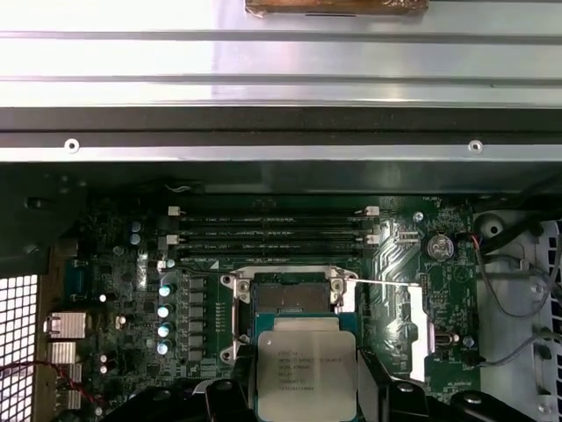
Prompt: How far away does the cpu cover near (x=293, y=272) sit from the point where this was shot? (Unit: inches) No need to be exact.
Response: Approximately 10 inches.

Prompt: Work out whether the thin locking lever near (x=386, y=283) or the case wall near (x=281, y=131) is the more distant one.
Response: the thin locking lever

Prompt: In three-dimensional space, how far apart are the case wall near (x=281, y=131) and the thin locking lever near (x=386, y=283)? (Unit: inches) No need to be exact.
Response: It comes to 7 inches.

Prompt: is the camera less than 3.1 inches away from the spot at (x=220, y=137)
Response: no

Prompt: Does the spot at (x=482, y=14) appear deeper in the image than the spot at (x=212, y=389)?
Response: yes

